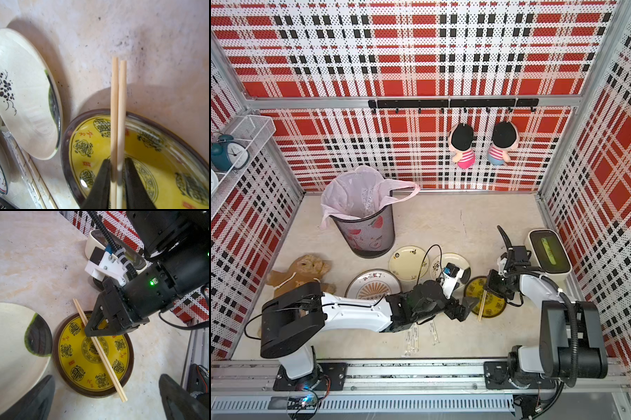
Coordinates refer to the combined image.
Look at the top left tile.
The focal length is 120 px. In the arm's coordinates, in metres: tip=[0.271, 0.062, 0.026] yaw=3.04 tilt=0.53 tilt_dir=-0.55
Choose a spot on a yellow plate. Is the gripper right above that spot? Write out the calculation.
Yellow plate: at (170, 156)
Where the gripper would land: (116, 169)
Error right in the image ~ 0.038 m
Error up in the image ~ 0.015 m
Image right, in the arm's axes = (cos(yaw), sin(yaw)) = (cos(3.04), sin(3.04)) = (-0.995, 0.101)
Image up, in the arm's axes = (-sin(yaw), cos(yaw)) = (-0.101, -0.995)
Move = error right * image right + error up * image up = 0.038 * (-0.995, 0.101) + 0.015 * (-0.101, -0.995) = (-0.039, -0.011) m
Goal = tip + move = (0.271, 0.062) + (-0.039, -0.011) = (0.232, 0.051) m
Distance to move = sqrt((-0.039)**2 + (-0.011)**2) = 0.041 m
Lined up (within 0.02 m)? 0.041 >= 0.02, so no
